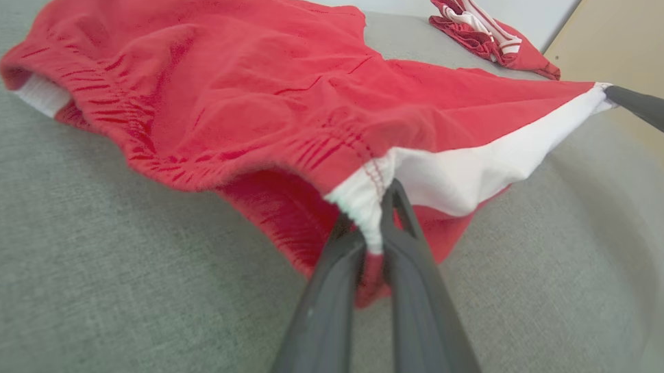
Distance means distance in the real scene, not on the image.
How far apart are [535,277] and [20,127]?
285 millimetres

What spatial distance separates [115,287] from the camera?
0.13 meters

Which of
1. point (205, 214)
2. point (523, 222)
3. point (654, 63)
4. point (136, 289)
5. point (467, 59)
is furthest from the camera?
point (654, 63)

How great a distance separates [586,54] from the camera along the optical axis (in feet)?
3.57

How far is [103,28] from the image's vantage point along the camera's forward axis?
0.597 feet

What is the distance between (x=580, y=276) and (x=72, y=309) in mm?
280

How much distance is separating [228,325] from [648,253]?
35.7cm

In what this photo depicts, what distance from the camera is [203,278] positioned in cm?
13.8

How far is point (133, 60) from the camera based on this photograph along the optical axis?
17.6 cm

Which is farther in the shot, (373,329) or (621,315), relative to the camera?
(621,315)

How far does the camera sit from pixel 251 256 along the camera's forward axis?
0.489 ft

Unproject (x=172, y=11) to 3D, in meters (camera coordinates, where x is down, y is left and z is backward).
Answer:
(-0.115, 0.104, -0.223)

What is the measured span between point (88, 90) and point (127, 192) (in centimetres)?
4.9

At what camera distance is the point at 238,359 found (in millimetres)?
125

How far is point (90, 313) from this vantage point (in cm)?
12.0

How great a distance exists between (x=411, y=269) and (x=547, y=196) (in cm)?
25.4

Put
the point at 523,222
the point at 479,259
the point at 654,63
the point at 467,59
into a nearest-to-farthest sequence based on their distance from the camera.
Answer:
the point at 479,259 < the point at 523,222 < the point at 467,59 < the point at 654,63

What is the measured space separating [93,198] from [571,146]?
0.42m

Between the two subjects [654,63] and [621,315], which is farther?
[654,63]

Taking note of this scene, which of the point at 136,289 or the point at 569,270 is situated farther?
the point at 569,270

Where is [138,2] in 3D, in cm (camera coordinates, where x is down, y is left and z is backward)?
(-11.2, 11.7, -20.8)

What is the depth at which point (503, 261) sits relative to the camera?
197mm

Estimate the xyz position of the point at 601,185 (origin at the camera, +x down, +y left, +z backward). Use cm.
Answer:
(-0.1, -28.1, -31.2)
